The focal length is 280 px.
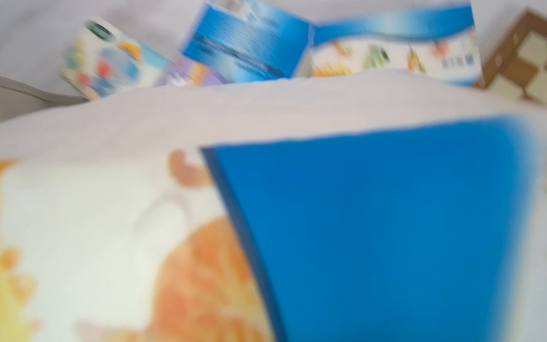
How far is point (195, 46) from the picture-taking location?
0.29 m

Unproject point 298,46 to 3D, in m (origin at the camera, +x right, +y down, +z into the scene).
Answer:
(0.024, -0.114, 0.274)

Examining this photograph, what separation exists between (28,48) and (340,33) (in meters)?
0.48

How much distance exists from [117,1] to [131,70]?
0.16 meters

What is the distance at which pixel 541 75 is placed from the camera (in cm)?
26.7

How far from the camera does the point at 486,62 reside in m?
0.28

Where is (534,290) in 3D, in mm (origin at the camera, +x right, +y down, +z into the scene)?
(245, 104, 280)

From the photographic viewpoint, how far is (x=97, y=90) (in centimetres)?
32.6

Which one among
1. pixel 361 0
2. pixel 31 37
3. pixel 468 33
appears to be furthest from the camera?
pixel 31 37

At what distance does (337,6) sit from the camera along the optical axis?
0.34 metres

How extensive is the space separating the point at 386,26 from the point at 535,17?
16.5 centimetres

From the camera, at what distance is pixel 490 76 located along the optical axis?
0.28 m

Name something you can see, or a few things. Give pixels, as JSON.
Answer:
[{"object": "orange-cat pack", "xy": [175, 286]}]

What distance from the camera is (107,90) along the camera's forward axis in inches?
12.71

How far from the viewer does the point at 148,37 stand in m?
0.38

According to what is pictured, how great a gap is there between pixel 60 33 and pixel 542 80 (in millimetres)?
607

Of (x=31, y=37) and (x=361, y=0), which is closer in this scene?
(x=361, y=0)

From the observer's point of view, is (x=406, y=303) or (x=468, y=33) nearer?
(x=406, y=303)
